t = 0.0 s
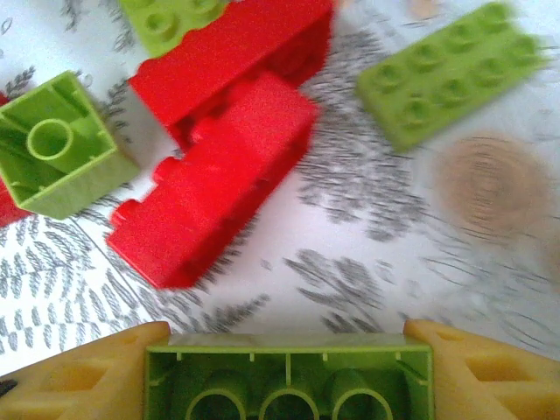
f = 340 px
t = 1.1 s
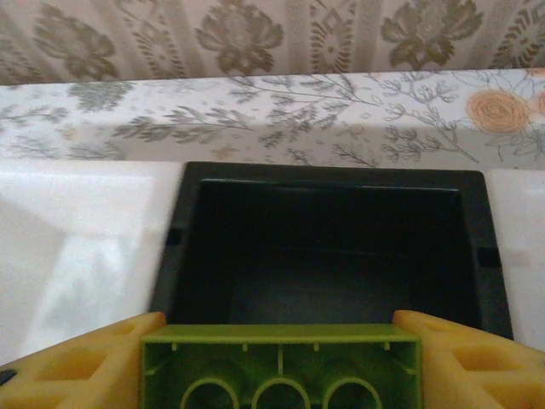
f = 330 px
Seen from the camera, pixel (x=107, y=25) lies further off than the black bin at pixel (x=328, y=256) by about 6.3 cm.
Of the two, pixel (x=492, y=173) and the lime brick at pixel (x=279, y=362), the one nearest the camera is the lime brick at pixel (x=279, y=362).
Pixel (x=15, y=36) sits 27.2 cm from the camera.
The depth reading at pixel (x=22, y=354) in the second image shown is 19.1 cm.
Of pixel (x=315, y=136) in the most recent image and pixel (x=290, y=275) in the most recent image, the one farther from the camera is pixel (x=315, y=136) in the most recent image.
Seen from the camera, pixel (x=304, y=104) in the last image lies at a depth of 25.1 cm.
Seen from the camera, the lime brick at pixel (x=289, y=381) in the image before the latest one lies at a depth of 7.6 cm.
